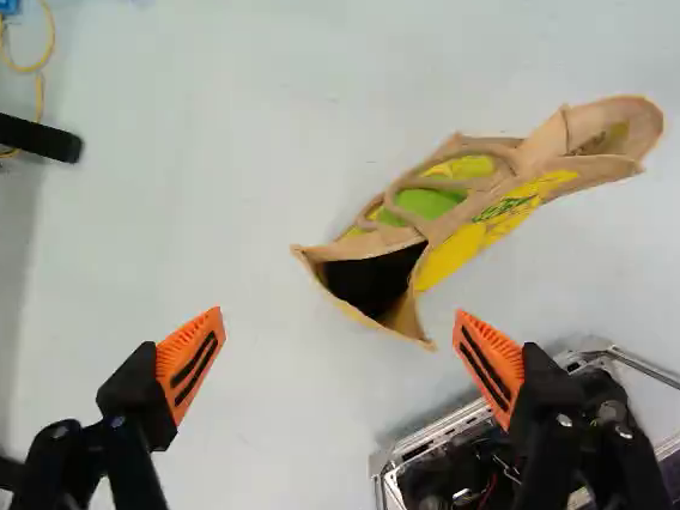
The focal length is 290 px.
1. How far does pixel (x=614, y=267) lie from the point of view of this shot? Report lengths in centimeters. Number only.
63.3
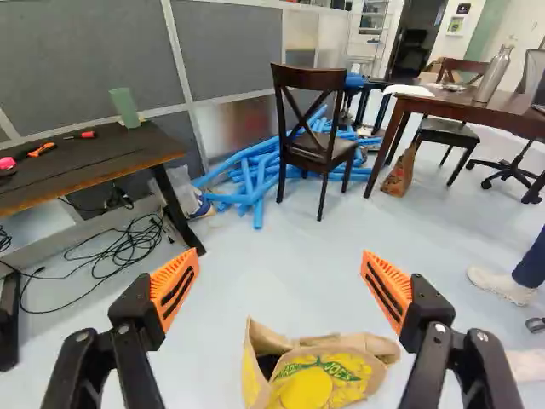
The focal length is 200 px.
2. How far does pixel (x=93, y=181) lie from the point of view of this shot? Report lengths in centimeters. Number only.
69.8
